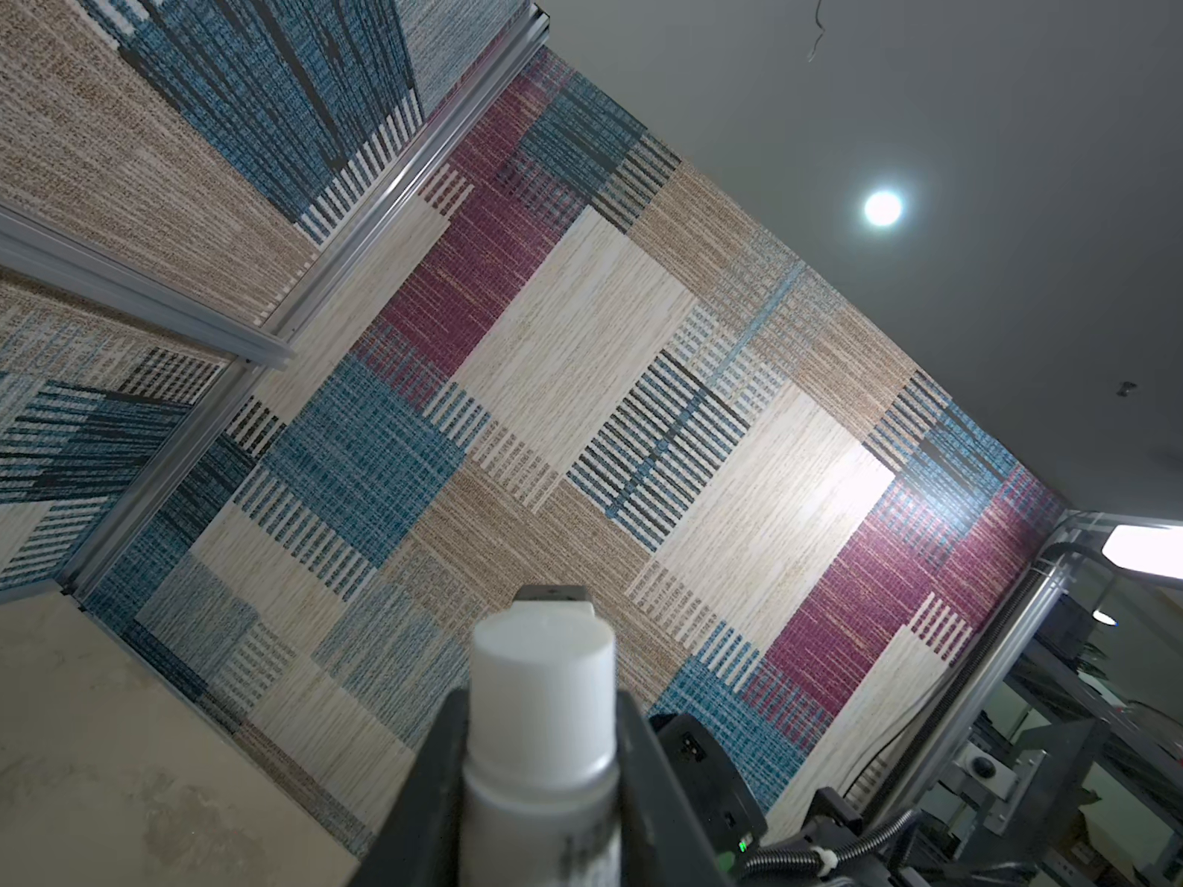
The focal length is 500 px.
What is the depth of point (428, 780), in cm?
7.3
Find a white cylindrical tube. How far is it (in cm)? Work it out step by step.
Pixel: (543, 774)
Opposite edges: (467, 748), (615, 748)
Size in pixels = 615 - 467 = 148 px
Physical size ≈ 2.1 cm
Depth = focal length * physical size / size in pixels = 500 * 2.1 / 148 = 7.1 cm
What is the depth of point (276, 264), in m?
0.615
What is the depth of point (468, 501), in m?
0.689
